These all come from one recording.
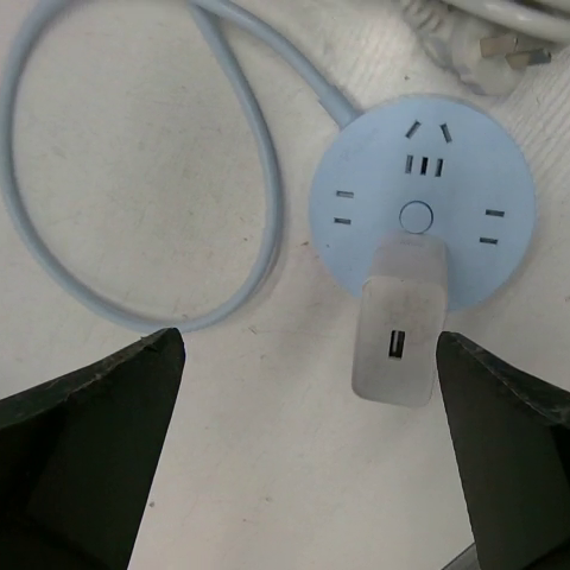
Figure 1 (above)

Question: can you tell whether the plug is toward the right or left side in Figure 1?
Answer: right

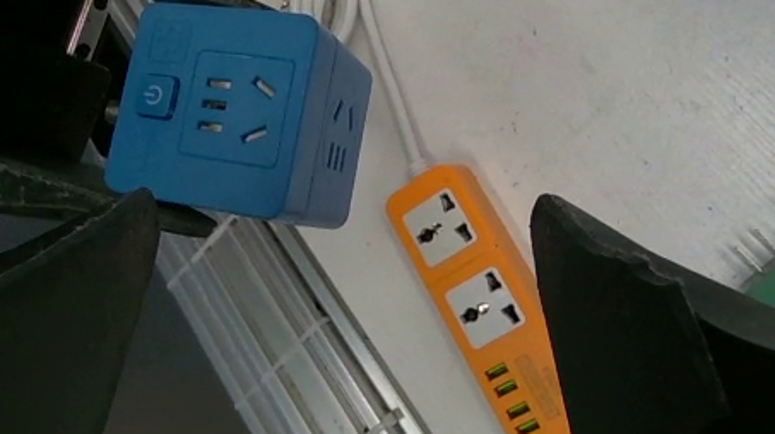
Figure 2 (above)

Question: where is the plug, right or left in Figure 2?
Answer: left

